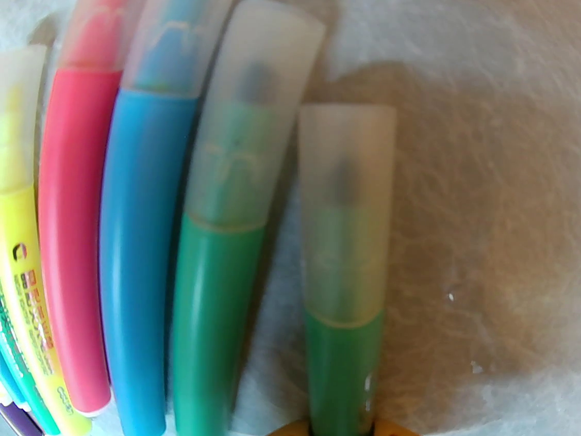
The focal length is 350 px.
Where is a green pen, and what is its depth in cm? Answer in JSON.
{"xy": [347, 143], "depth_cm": 4.8}
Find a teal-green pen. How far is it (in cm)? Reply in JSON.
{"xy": [271, 45], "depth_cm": 4.7}
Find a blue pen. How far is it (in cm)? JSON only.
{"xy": [188, 3], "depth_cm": 4.2}
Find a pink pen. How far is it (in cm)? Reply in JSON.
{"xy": [90, 67], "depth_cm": 4.3}
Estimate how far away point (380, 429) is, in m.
0.08
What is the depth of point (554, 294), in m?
0.07
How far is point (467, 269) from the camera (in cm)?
6.9
